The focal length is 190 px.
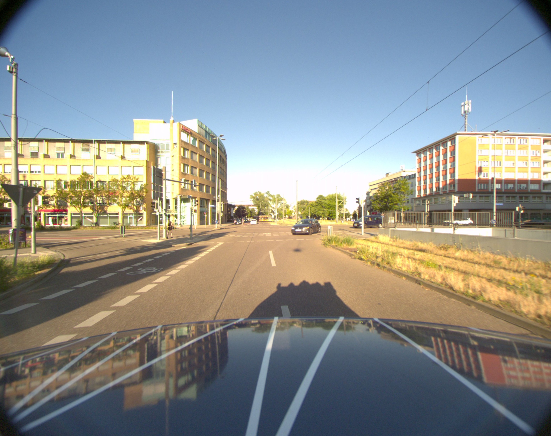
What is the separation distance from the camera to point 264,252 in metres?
9.52

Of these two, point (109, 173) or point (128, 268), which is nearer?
point (128, 268)

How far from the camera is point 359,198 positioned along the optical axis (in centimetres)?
1601

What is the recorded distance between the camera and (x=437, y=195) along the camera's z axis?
52466 millimetres

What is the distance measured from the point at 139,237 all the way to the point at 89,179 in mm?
34586

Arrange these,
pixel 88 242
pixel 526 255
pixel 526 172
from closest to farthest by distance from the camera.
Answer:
pixel 526 255 → pixel 88 242 → pixel 526 172

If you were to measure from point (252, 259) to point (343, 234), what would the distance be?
12.9m

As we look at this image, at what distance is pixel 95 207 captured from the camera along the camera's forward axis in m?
44.4

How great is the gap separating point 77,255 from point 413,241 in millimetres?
18552

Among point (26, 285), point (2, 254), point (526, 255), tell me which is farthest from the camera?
point (2, 254)

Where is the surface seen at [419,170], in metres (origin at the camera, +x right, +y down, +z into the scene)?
(43.91, -15.20, 59.49)

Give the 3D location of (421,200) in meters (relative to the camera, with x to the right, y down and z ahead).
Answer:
(43.62, -5.78, 58.09)

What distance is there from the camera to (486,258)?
7.01 meters

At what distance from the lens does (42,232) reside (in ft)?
85.8

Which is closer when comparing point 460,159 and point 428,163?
point 460,159

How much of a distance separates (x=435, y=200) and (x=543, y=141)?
29.6 m

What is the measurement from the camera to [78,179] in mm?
39907

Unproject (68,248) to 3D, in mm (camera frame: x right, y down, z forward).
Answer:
(-14247, 1960, 13262)

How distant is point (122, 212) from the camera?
147ft

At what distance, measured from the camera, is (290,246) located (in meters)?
11.3

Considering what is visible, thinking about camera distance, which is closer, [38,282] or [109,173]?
[38,282]

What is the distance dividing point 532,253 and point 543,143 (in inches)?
3105

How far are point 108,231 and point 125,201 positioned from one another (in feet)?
54.5
